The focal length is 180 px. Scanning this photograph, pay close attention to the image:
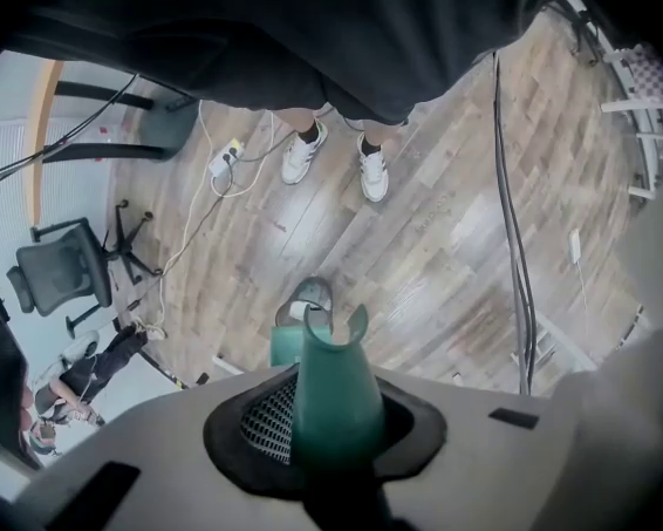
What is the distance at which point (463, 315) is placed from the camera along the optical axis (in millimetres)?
908

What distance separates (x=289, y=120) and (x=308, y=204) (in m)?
0.370

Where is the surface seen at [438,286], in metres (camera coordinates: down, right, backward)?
(0.105, 0.572, -0.864)

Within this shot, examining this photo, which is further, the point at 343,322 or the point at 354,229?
the point at 343,322

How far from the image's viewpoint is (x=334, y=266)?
87.8 cm

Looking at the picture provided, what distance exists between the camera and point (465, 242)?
2.564 feet

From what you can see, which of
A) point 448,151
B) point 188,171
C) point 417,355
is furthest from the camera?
point 417,355

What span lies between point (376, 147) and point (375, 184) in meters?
0.150

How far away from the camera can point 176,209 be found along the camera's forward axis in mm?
836

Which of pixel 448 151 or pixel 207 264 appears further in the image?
pixel 207 264

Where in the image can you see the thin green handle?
(337, 388)

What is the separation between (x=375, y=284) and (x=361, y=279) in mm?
78

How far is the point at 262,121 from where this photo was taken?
68.6 centimetres

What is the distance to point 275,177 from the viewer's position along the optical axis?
768mm

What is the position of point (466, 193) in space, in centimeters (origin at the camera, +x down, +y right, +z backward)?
(-35.0, 64.7, -71.4)

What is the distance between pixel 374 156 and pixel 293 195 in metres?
0.390

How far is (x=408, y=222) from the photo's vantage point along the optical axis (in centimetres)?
78.4

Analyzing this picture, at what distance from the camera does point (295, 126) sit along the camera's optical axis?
52.4 cm
